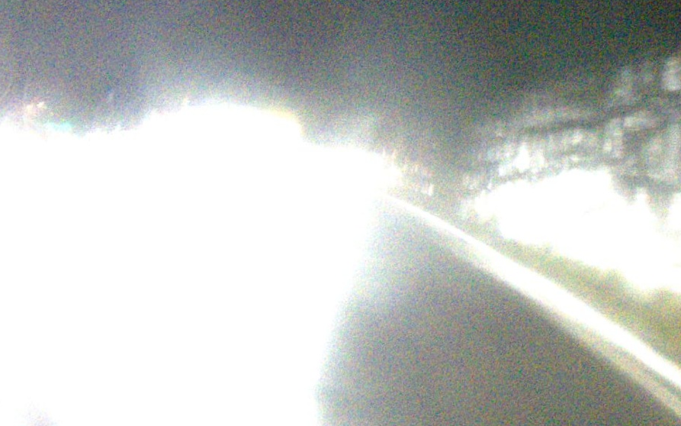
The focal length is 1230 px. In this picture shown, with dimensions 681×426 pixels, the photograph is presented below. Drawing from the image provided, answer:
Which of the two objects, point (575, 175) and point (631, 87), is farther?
point (575, 175)

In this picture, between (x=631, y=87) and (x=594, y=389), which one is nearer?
(x=594, y=389)

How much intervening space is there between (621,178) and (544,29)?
27.1 meters

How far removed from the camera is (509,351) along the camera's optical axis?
9584 millimetres

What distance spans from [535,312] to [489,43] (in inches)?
1496

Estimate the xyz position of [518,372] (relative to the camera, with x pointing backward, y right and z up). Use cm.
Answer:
(-866, 126, -107)

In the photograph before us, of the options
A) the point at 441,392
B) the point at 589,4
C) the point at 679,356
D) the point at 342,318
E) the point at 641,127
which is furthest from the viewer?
the point at 589,4

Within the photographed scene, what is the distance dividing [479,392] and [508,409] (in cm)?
57

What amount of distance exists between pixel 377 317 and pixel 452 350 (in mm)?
1857

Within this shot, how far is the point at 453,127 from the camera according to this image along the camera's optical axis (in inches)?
1383

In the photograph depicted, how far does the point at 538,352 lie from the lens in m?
9.39

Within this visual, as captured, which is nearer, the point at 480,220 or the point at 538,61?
the point at 480,220

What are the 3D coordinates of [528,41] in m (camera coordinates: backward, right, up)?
(-42.40, 6.56, 5.67)

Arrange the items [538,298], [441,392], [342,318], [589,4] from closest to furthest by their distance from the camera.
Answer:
1. [441,392]
2. [342,318]
3. [538,298]
4. [589,4]

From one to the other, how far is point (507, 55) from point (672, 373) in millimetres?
39959

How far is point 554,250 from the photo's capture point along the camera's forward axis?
56.6 ft

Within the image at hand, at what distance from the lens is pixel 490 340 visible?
1029 centimetres

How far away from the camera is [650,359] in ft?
30.1

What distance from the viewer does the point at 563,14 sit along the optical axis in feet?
124

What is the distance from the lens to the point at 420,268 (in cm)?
1691

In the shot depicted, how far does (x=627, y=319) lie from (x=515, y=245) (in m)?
8.40

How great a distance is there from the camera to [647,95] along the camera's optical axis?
14.8 meters

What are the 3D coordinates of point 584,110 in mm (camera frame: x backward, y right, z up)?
(-18486, 3705, 1480)
